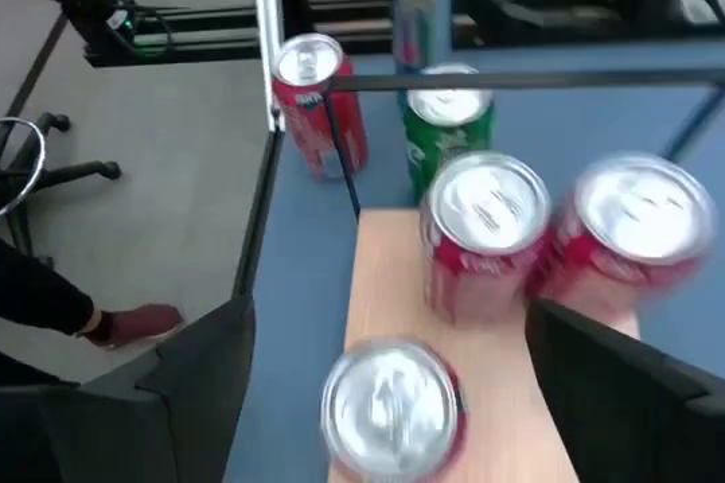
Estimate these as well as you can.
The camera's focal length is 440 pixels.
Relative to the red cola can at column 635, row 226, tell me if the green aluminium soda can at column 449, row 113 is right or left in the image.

left

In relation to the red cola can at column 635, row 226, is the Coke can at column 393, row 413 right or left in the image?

left

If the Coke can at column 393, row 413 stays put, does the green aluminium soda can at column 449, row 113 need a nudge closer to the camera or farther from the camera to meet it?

closer

